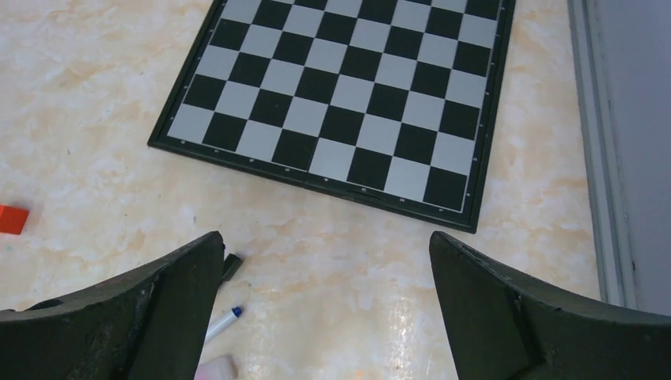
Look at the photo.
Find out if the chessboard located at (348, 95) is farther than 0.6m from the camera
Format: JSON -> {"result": false}
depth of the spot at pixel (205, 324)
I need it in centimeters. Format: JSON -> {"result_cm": 12.6}
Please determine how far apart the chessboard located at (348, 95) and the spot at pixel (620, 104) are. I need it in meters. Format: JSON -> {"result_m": 0.283}
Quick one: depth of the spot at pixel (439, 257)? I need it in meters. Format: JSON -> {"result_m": 0.137}
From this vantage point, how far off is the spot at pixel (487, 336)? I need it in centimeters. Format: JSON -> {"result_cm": 9.5}
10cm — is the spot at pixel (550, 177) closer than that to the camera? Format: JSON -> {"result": false}
